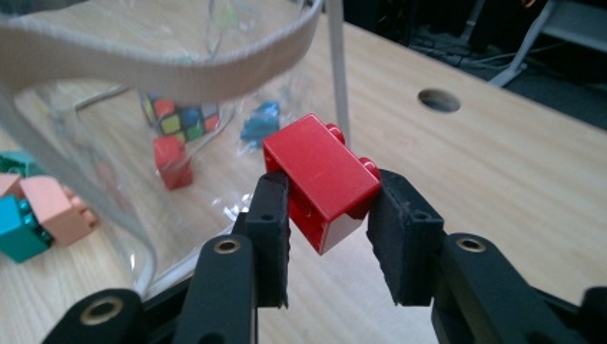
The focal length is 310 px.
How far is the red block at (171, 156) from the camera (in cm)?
25.2
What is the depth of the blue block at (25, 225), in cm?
21.2
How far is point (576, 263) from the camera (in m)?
0.23
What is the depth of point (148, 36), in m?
0.45
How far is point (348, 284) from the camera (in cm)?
21.2
